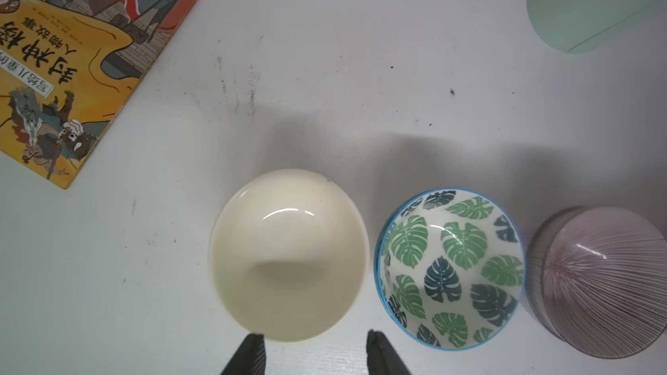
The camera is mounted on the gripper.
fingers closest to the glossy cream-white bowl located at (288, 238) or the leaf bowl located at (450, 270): The glossy cream-white bowl
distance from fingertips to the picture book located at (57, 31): 35.9 cm
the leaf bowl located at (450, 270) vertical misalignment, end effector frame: Down by 9.1 cm
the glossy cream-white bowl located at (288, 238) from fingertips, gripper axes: Left by 2.5 cm, down by 5.4 cm, forward by 13.4 cm
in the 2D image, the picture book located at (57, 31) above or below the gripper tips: Above
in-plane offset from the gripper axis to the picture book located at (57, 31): Left by 25.1 cm, up by 10.2 cm
